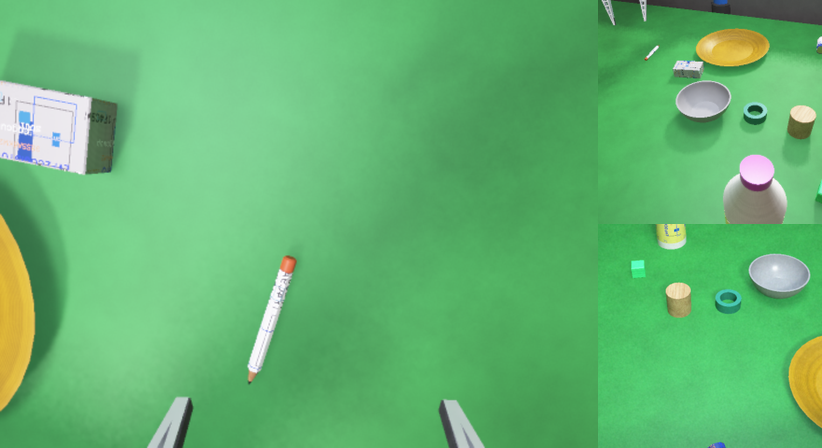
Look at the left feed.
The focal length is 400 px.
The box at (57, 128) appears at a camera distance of 21 centimeters.
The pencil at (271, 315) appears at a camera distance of 24 centimeters.
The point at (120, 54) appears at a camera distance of 22 centimeters.
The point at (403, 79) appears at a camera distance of 21 centimeters.
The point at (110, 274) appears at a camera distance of 25 centimeters.
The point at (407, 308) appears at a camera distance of 24 centimeters.
